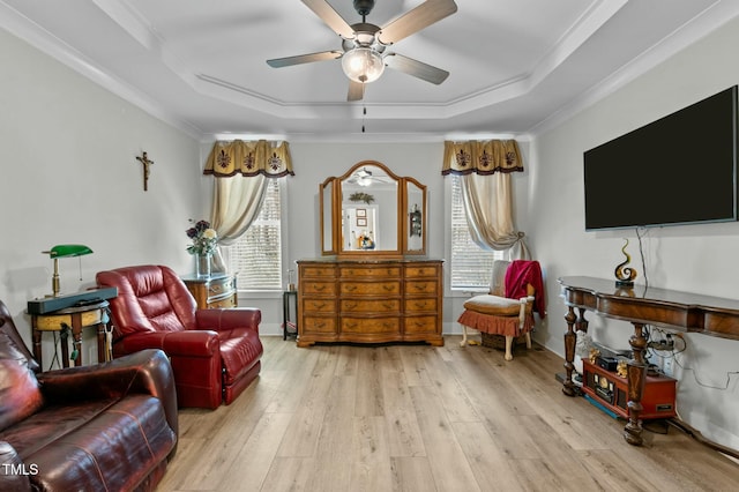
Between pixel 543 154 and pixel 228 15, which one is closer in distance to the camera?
pixel 228 15

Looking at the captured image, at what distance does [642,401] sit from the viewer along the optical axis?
2.41m

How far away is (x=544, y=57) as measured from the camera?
2.99m

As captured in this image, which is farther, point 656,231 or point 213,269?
point 213,269

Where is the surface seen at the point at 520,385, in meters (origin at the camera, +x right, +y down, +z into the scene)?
(1.32, 1.22, 3.17)

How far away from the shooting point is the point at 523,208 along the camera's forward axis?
4.72 meters

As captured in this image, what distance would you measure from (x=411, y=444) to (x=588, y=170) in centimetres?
270

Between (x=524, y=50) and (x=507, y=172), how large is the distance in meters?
1.89

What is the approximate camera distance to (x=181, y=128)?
4.22 meters

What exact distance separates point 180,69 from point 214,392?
263 cm

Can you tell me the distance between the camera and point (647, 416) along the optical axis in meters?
2.39

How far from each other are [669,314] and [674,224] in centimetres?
69

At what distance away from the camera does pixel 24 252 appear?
91.7 inches

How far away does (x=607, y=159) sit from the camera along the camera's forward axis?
2.96 m

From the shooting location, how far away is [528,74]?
3303 millimetres

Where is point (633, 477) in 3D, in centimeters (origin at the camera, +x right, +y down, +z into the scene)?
(142, 124, 195)

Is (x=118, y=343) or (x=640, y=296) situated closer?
(x=640, y=296)

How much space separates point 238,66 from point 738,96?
346 cm

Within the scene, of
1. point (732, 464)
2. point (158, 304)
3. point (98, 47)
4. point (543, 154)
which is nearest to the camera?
point (732, 464)

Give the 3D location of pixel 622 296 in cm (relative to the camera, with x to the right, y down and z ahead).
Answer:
(158, 31, 225)

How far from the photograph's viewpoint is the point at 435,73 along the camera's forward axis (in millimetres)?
2578

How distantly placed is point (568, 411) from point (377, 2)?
3.16 metres

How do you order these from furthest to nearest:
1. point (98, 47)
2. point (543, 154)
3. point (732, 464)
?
point (543, 154) > point (98, 47) > point (732, 464)
